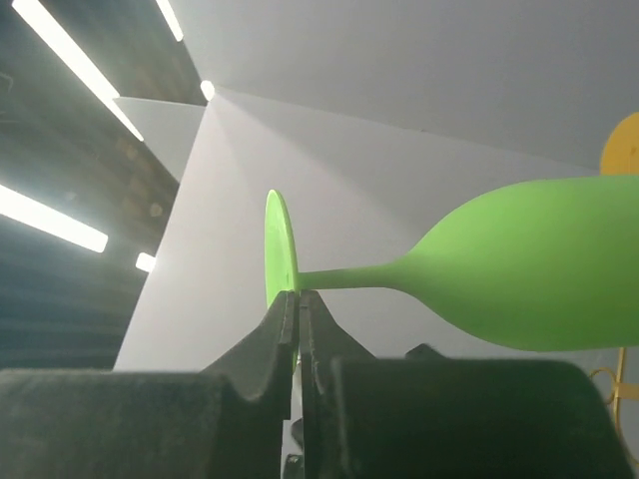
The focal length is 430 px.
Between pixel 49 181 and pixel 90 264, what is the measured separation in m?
0.70

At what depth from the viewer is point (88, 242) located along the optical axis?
7.432 ft

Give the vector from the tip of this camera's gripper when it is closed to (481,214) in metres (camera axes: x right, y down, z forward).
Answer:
(0.080, -0.030, 0.032)

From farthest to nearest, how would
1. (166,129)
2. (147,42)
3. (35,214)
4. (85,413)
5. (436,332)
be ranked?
(147,42)
(35,214)
(166,129)
(436,332)
(85,413)

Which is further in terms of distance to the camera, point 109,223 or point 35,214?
point 109,223

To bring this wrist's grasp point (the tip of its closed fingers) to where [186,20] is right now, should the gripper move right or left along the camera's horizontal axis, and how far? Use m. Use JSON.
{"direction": "left", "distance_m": 0.209}

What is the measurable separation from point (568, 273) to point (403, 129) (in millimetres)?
721

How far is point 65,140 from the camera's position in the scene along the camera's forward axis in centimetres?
204.4

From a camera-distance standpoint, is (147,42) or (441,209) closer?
(441,209)

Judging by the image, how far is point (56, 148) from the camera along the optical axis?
2.00m

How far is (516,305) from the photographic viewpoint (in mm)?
169

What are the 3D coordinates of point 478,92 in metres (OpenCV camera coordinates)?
(0.253, -0.234, 0.698)

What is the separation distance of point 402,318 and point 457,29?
1.520 feet

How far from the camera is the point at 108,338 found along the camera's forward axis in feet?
9.91

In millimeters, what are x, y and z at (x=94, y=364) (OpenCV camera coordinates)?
(-1577, 877, 2950)

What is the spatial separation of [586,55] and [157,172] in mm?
2713

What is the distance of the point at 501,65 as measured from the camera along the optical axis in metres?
0.63

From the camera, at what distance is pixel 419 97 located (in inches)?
29.38

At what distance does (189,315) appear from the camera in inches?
30.77

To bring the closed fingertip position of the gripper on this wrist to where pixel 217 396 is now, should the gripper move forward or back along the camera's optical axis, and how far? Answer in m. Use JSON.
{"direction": "back", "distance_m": 0.116}

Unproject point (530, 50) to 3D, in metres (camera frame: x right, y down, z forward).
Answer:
(0.284, -0.255, 0.591)

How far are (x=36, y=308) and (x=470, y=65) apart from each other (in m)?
2.49

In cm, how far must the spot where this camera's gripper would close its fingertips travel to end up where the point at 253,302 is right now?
65.0

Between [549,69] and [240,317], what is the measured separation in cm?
62.2

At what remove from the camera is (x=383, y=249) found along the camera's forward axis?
797 mm

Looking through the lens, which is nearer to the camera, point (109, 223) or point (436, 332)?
point (436, 332)

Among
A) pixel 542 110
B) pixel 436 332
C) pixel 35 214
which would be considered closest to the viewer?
pixel 542 110
